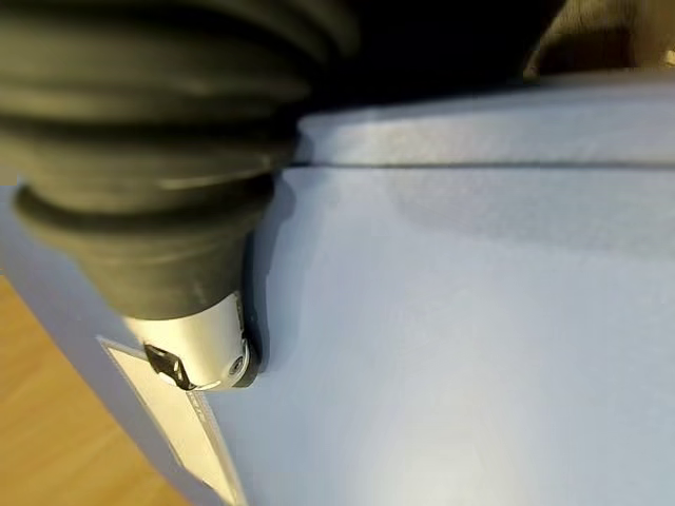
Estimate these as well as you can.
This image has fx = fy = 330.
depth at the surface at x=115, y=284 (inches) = 3
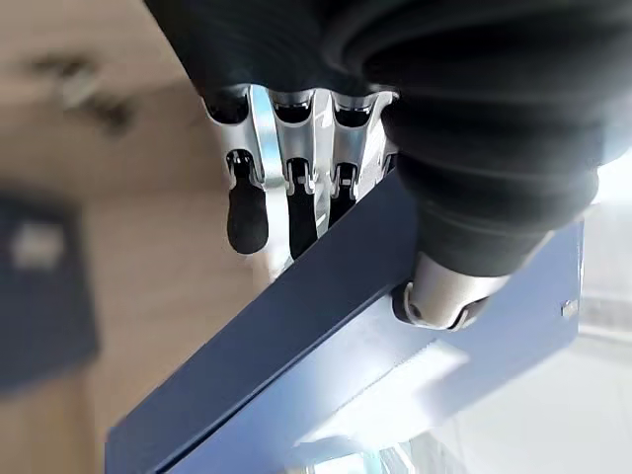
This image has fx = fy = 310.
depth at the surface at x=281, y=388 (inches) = 5
